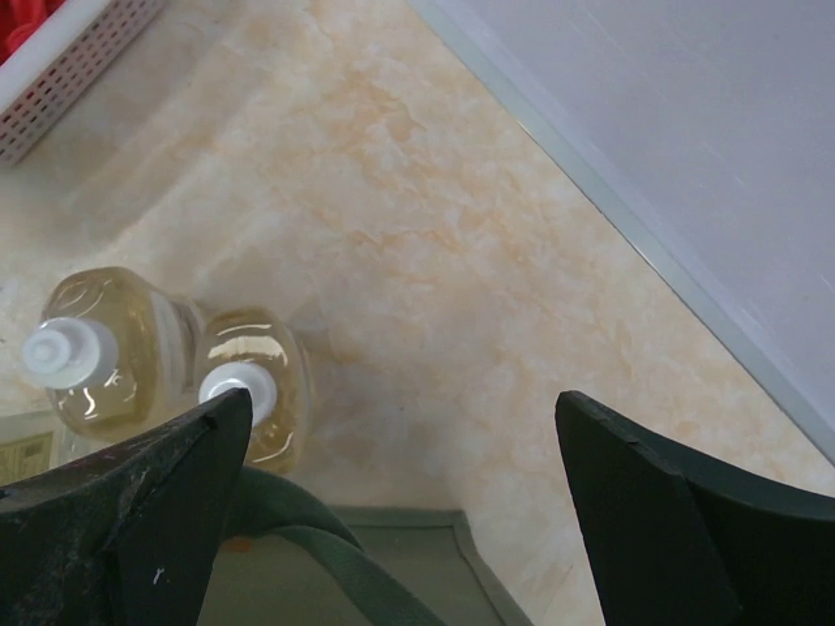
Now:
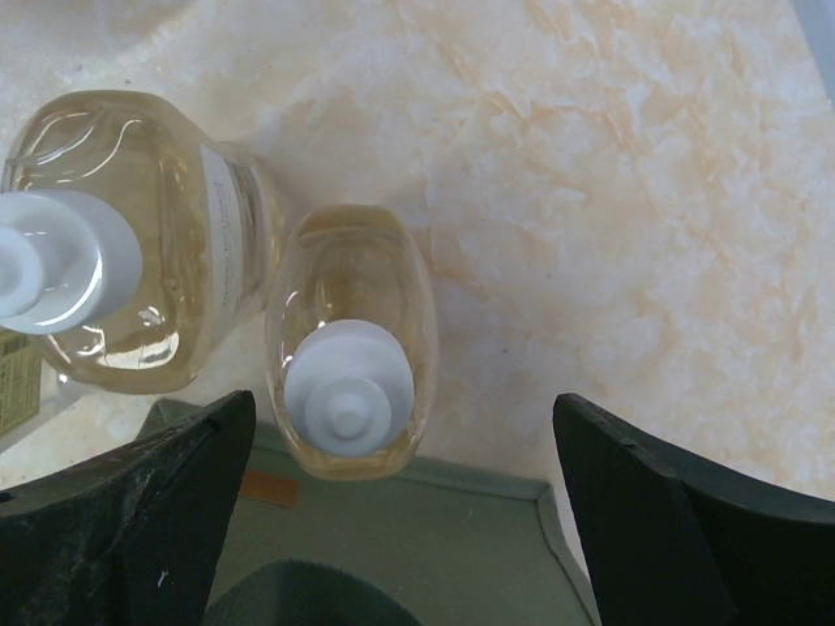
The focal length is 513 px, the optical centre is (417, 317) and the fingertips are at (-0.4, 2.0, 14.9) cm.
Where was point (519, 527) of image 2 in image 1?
[439, 548]
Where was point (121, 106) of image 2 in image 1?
[102, 275]
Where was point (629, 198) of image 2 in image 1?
[465, 282]
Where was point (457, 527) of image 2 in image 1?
[386, 554]
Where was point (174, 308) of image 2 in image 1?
[137, 375]
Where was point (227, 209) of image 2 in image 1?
[170, 325]
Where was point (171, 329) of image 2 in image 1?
[136, 390]
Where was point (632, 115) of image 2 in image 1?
[453, 228]
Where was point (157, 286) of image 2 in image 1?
[127, 364]
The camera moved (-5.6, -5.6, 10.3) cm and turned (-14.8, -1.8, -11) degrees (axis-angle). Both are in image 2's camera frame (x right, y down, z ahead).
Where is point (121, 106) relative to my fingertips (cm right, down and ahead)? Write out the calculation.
In image 1: (102, 275)
Lens distortion: small
Without the rotation = (102, 275) rotated by (14.8, 1.8, 11) degrees = (130, 76)
Parallax in y = 76 - 106 = -30 px
Pixels from centre = 76 - 317 = -241 px
Depth = (focal length * move down - pixels from centre * move ahead) / parallax = (513 * (-5.6) - (-241) * 10.3) / (-30) = (-2872.8 - (-2482.3)) / (-30) = -390.5 / (-30) = 13.0 cm
Right of the camera = (x - centre x) * depth / focal length = (121 - 417) * 13.0 / 513 = -7.5 cm
Down from the camera = (y - centre y) * depth / focal length = (106 - 317) * 13.0 / 513 = -5.3 cm
Offset = (right, down, depth) - fingertips = (-7.5, -5.3, 13.0) - (-0.4, 2.0, 14.9) = (-7.1, -7.3, -1.9) cm
Between the fingers? no
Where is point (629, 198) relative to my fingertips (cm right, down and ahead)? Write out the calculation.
In image 1: (465, 282)
Lens distortion: small
Without the rotation = (465, 282) rotated by (14.8, 1.8, 11) degrees = (503, 156)
Parallax in x = 503 - 629 = -126 px
Pixels from centre = 503 - 417 = 86 px
Depth = (focal length * move right - pixels from centre * move ahead) / parallax = (513 * (-5.6) - 86 * 10.3) / (-126) = (-2872.8 - 885.8) / (-126) = -3758.6 / (-126) = 29.8 cm
Right of the camera = (x - centre x) * depth / focal length = (629 - 417) * 29.8 / 513 = 12.3 cm
Down from the camera = (y - centre y) * depth / focal length = (198 - 317) * 29.8 / 513 = -6.9 cm
Offset = (right, down, depth) - fingertips = (12.3, -6.9, 29.8) - (-0.4, 2.0, 14.9) = (12.7, -8.9, 14.9) cm
Between the fingers? no
